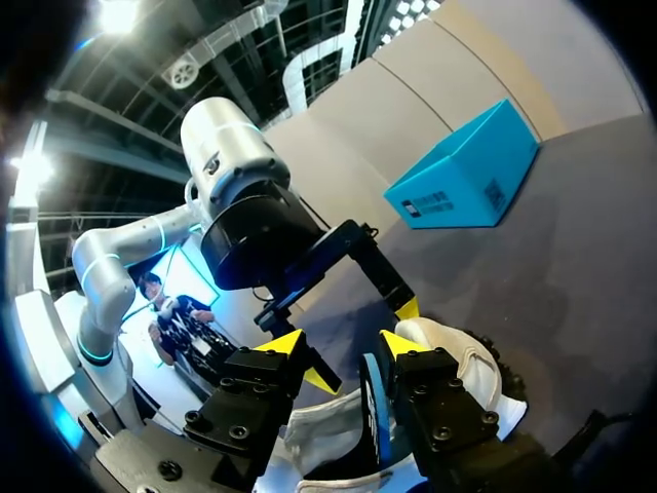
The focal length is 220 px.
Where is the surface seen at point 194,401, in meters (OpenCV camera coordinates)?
(-1.732, 1.727, 1.614)

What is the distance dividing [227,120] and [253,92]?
589.6 centimetres

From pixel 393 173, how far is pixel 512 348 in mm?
1791

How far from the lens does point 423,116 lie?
1535mm

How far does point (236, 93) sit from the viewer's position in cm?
370.1

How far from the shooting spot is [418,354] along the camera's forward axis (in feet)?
0.270

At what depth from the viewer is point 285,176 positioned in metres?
0.208

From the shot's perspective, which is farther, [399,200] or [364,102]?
[364,102]

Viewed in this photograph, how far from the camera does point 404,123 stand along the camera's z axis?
1.576m

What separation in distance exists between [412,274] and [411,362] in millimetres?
367

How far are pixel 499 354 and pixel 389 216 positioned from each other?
1.693 metres

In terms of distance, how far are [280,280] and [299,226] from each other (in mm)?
59

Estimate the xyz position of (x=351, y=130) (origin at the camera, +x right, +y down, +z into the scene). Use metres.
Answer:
(0.071, -1.037, 1.635)

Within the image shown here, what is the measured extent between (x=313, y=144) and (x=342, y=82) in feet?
2.252

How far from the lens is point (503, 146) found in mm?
290

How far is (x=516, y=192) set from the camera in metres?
0.301

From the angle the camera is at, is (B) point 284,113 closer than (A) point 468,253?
No

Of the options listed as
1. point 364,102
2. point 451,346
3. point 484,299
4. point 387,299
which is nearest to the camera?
point 451,346

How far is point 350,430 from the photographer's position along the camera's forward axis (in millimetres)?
128

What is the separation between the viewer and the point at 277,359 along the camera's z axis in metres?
0.078

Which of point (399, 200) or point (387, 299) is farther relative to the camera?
point (399, 200)

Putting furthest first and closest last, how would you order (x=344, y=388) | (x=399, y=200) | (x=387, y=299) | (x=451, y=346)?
1. (x=399, y=200)
2. (x=344, y=388)
3. (x=387, y=299)
4. (x=451, y=346)

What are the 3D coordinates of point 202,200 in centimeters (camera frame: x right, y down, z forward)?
(-13.8, -5.1, 17.6)
